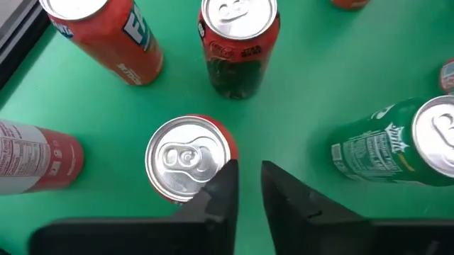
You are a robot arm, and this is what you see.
In the camera's image, would moving the Sprite can at (404, 148) straight to the right head it toward the red can at (189, 157)?
Answer: no
If this photo were flipped top-to-bottom, would the Sprite can at (404, 148) appear to the left or right of the red can at (189, 157)?
Answer: right
